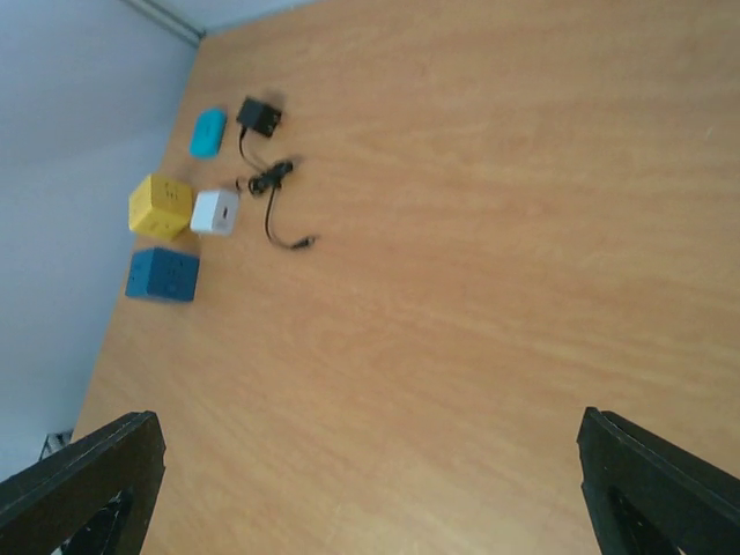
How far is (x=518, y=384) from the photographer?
0.282m

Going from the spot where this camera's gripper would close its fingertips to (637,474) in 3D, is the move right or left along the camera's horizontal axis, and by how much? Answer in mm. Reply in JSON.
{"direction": "right", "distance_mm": 44}

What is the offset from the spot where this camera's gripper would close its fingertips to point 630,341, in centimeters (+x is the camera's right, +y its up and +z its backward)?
(14.4, -0.3, -15.2)

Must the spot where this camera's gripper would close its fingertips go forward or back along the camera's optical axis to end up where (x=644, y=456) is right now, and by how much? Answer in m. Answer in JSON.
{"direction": "back", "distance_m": 0.024}

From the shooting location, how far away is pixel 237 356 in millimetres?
476

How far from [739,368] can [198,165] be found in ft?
2.036

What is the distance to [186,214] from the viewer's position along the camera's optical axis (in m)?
0.599

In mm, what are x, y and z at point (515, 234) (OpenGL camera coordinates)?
(100, 27, -305)

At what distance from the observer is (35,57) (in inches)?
25.14

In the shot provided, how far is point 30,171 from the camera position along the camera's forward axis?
664 millimetres

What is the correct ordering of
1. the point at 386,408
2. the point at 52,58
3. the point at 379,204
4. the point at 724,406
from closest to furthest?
the point at 724,406 < the point at 386,408 < the point at 379,204 < the point at 52,58

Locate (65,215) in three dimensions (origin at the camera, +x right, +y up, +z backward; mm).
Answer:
(-473, 92, -706)

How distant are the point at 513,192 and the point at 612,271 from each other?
85mm

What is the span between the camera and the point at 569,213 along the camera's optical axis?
11.21 inches

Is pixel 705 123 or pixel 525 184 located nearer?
pixel 705 123

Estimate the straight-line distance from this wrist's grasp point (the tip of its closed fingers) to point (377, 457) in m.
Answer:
0.262

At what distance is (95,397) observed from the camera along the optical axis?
0.691 meters

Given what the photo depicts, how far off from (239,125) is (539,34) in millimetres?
385

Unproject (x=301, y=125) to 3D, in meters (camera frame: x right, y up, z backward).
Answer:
(-0.071, 0.162, -0.495)

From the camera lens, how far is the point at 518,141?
1.046ft

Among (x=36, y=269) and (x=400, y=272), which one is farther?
(x=36, y=269)

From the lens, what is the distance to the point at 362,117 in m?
0.433

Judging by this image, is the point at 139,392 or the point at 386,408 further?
the point at 139,392

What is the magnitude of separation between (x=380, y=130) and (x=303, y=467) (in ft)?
0.995

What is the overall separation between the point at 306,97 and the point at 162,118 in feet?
1.315

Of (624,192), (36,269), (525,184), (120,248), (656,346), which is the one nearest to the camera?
(656,346)

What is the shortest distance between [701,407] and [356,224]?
0.276 m
